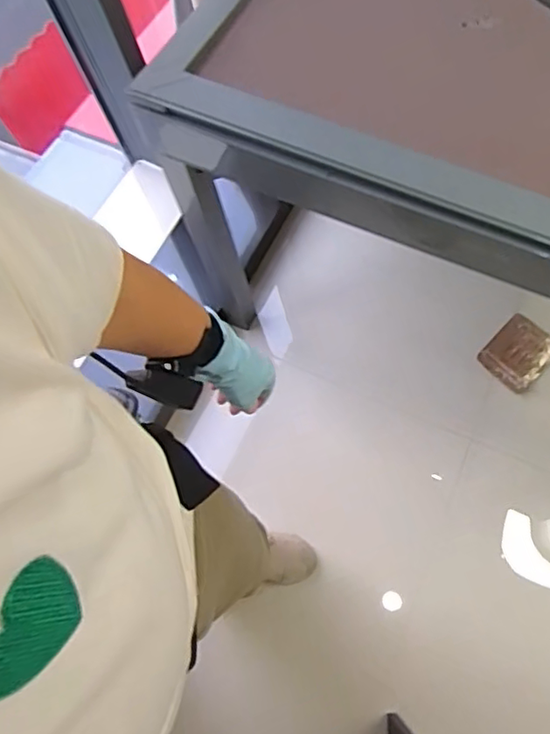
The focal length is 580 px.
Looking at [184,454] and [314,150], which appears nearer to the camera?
[184,454]

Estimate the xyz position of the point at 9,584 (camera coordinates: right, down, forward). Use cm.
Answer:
(-8.8, 7.3, 22.6)

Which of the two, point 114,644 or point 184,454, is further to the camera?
point 184,454

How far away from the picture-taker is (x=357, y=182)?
0.734 meters

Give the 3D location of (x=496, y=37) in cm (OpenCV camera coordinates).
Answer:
(35.0, -51.9, 81.0)

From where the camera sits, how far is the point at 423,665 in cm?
134.2

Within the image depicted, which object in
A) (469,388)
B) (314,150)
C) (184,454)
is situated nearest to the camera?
(184,454)

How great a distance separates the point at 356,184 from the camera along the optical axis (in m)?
0.735

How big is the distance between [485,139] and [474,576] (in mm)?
1098

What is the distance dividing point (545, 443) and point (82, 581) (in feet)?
4.337

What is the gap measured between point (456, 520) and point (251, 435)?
1.920 feet

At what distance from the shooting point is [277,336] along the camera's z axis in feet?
5.075

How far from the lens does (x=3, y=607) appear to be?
0.224 metres

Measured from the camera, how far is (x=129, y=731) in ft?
0.912

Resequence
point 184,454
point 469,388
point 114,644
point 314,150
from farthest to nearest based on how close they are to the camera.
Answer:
1. point 469,388
2. point 314,150
3. point 184,454
4. point 114,644

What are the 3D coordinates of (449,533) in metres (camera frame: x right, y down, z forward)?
(0.463, 0.408, 1.451)

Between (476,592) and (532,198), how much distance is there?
43.23 inches

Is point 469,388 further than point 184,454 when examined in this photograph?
Yes

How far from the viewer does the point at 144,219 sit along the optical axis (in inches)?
69.59

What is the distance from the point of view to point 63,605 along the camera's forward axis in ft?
0.825

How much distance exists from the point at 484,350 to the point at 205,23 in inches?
39.44

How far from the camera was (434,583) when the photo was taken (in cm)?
141.5

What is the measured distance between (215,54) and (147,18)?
4.834 ft
